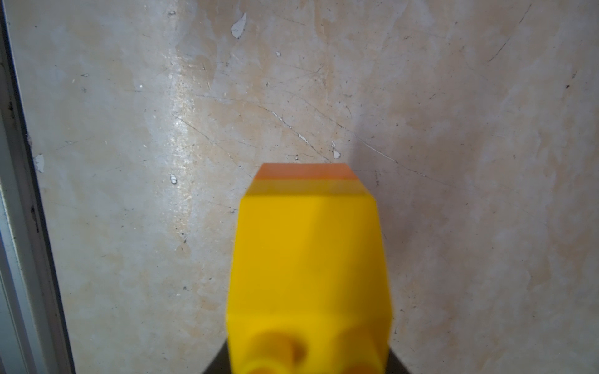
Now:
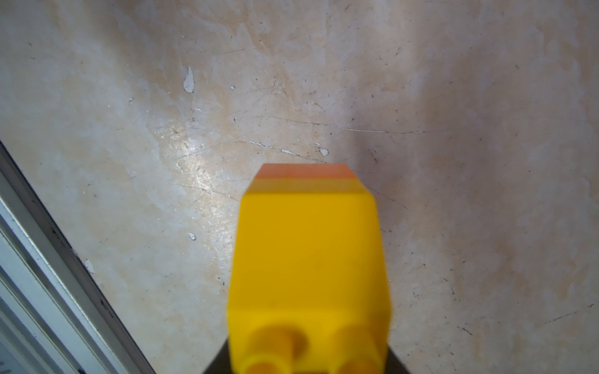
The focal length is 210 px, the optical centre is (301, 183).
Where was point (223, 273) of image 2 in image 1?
[189, 230]
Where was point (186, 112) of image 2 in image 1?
[222, 54]
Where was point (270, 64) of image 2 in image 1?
[321, 51]
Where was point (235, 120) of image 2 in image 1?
[267, 85]
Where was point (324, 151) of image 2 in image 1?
[336, 154]
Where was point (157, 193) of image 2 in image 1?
[156, 118]
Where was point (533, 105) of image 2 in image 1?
[514, 194]
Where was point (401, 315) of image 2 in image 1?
hidden
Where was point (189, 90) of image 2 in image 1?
[235, 34]
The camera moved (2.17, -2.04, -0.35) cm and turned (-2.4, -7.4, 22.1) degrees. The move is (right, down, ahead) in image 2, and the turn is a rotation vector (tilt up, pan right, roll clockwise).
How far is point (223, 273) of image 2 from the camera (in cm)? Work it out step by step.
Same point in image 1: (189, 230)
Lens distortion: small, but non-square pixels can throw off triangulation
Depth ≈ 21.0 cm
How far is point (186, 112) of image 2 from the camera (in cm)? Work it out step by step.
Same point in image 1: (222, 54)
Lens distortion: small, but non-square pixels can throw off triangulation
Depth ≈ 17.0 cm
